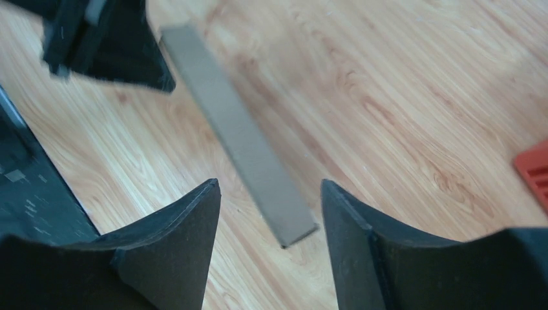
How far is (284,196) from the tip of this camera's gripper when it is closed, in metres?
0.05

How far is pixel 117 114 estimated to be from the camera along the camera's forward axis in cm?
35.8

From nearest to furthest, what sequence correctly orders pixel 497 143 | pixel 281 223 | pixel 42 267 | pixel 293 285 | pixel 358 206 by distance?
pixel 42 267, pixel 358 206, pixel 281 223, pixel 293 285, pixel 497 143

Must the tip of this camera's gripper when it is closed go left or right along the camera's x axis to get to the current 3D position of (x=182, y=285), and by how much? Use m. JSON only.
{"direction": "left", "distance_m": 0.022}

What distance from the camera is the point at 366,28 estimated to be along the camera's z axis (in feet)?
1.26

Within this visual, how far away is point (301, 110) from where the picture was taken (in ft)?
1.18

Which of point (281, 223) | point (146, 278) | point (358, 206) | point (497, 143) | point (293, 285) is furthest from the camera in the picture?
point (497, 143)

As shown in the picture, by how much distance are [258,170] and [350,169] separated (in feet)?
0.59

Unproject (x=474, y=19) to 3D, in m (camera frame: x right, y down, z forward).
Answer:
(0.288, -0.190, 0.389)

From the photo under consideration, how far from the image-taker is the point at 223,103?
214mm

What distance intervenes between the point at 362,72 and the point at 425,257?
0.36 meters

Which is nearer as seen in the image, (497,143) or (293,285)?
(293,285)

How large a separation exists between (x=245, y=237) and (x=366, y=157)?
0.18 meters

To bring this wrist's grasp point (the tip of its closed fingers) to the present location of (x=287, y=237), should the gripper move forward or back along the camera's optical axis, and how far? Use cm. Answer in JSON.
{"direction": "forward", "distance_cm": 3.7}

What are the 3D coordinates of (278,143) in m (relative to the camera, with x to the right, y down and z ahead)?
(0.009, -0.013, 0.351)

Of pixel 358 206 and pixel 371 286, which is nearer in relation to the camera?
pixel 371 286

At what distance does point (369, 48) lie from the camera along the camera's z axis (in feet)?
1.24

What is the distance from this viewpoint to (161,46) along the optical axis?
0.746ft

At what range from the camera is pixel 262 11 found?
1.282 ft

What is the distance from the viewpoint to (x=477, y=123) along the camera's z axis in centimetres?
35.7

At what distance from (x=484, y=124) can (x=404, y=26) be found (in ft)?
0.56

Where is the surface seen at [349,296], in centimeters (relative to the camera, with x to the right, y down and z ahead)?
(2.8, 5.1, 9.7)

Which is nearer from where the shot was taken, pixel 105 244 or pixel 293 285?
pixel 105 244

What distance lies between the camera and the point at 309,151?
0.35 metres

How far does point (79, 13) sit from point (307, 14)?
30.3 cm

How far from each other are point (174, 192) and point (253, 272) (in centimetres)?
13.3

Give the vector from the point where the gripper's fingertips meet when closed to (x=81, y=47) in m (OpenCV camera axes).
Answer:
(-0.121, -0.089, 0.034)
